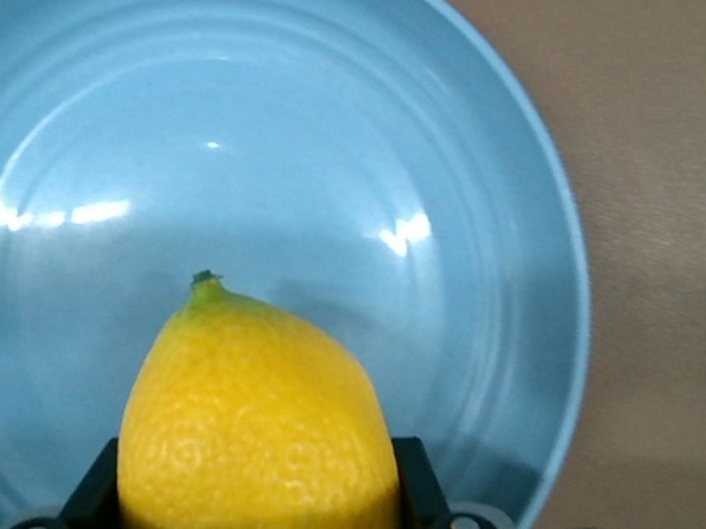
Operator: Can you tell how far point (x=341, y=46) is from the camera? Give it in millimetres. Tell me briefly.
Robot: Maybe 161 millimeters.
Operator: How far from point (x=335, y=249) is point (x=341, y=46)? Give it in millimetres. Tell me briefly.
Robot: ~54 millimeters
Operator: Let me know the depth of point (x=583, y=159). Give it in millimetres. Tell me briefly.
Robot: 173 millimeters, roughly.
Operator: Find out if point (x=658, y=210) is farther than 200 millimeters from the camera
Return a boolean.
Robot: False
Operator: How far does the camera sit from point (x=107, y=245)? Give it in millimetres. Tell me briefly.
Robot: It's about 173 millimeters away.
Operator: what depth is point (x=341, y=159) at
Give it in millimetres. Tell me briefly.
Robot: The camera is 167 millimeters from point (x=341, y=159).
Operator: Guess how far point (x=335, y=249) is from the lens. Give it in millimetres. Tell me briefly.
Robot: 170 millimeters, roughly.
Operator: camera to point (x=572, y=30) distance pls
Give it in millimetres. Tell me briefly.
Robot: Close to 172 millimeters.
